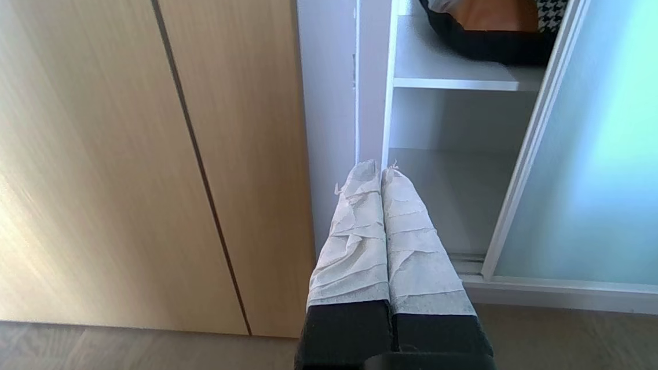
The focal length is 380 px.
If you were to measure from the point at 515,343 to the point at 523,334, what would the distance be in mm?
38

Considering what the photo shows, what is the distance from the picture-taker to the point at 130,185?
0.639m

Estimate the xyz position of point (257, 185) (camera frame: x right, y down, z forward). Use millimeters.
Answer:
(-113, 0, 609)

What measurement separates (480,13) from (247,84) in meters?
0.498

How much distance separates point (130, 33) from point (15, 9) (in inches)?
5.56

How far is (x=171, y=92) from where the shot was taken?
1.714ft

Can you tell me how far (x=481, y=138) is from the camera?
1.311m

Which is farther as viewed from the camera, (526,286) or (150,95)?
(526,286)

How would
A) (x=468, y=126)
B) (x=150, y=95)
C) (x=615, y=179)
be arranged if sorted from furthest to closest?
(x=468, y=126), (x=615, y=179), (x=150, y=95)

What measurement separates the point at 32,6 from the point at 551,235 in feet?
3.290

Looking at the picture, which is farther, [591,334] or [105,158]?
[591,334]

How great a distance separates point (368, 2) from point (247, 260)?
49.6 cm

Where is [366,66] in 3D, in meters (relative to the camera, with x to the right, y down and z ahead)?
(0.063, -0.195, 0.620)

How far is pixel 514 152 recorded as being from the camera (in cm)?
131.1

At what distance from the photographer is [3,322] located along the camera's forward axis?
3.290 feet

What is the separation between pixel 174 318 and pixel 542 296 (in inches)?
36.02

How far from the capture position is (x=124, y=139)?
1.906ft

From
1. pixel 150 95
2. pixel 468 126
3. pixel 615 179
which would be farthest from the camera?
pixel 468 126

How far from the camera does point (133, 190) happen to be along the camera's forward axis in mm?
645

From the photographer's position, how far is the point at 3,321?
1.003 meters

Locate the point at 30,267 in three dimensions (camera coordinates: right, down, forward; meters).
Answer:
(-0.647, 0.179, 0.830)

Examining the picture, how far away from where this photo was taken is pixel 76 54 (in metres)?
0.507

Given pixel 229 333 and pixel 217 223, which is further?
pixel 229 333
